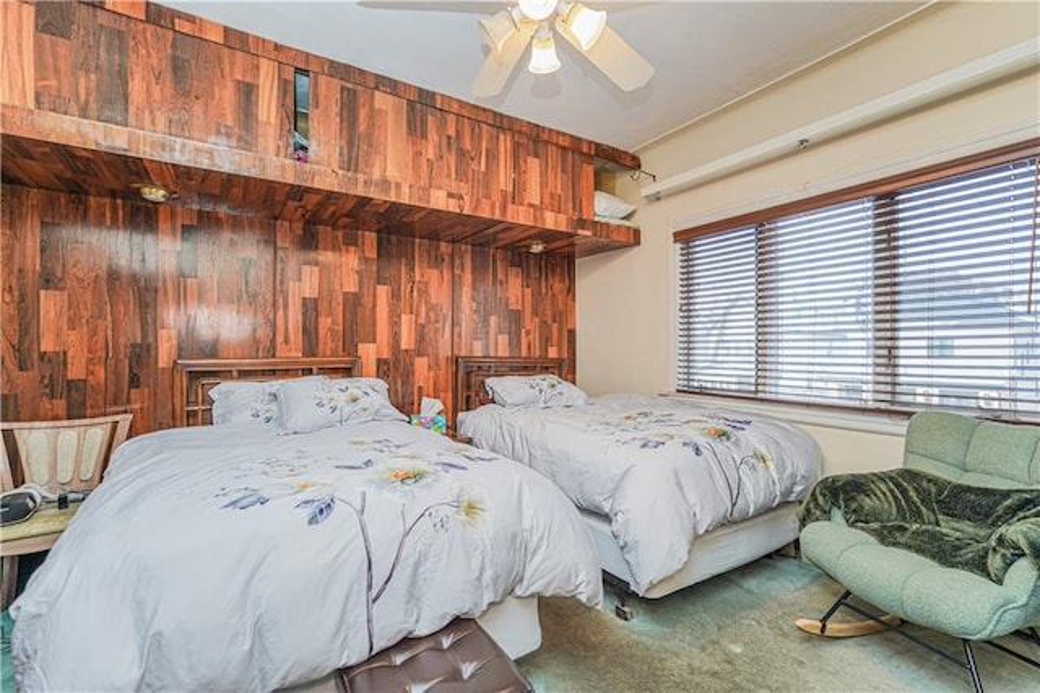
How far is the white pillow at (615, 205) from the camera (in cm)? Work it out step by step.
Endpoints: (594, 196), (635, 210)
Actual span ≈ 36.1 cm
Apparent span = √((635 − 594)² + (210 − 196)²) = 43 px
Focal length ≈ 480 px
Distance from the camera = focal length × actual span / apparent span = 480 × 36.1 / 43 = 403.0 cm
